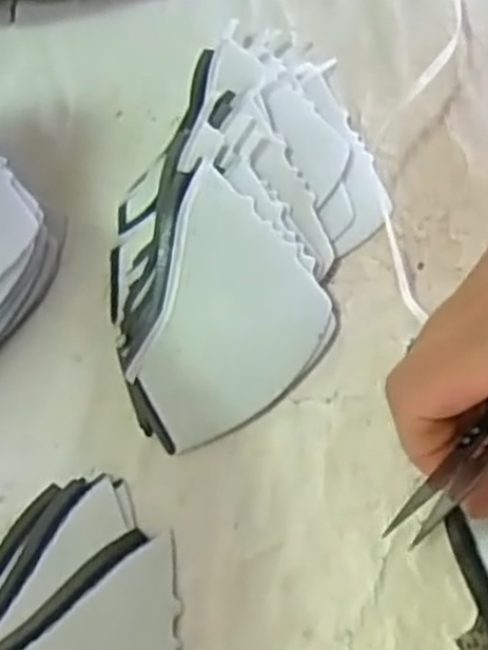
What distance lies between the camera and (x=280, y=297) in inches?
11.59

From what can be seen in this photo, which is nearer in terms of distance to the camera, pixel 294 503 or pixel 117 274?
pixel 294 503

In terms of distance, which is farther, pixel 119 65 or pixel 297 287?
pixel 119 65

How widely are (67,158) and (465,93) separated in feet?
0.530

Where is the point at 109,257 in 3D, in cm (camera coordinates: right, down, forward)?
(-5.0, -2.5, 31.9)

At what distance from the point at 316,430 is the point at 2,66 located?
20.7 cm

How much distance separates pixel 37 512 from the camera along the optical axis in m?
0.286

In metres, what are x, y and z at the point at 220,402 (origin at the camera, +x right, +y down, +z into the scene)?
(-0.008, 0.026, 0.288)

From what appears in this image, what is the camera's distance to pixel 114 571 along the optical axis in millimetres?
271

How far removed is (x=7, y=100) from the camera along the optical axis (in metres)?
0.355

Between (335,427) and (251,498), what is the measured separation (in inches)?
1.45

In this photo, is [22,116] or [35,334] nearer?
[35,334]

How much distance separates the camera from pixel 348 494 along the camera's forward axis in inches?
11.00

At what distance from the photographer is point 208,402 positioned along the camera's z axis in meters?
0.288

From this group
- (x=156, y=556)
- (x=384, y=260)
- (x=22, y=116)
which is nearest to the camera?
(x=156, y=556)

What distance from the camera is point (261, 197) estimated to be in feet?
0.978

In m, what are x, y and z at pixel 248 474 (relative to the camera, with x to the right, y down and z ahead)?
(0.002, 0.050, 0.286)

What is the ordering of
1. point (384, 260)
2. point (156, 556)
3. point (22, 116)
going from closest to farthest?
point (156, 556) < point (384, 260) < point (22, 116)

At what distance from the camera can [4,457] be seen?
0.975ft

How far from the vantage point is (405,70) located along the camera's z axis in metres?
0.342

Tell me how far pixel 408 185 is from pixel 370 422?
95 millimetres

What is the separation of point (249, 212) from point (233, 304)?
0.033m

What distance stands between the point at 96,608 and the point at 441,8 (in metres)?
0.270
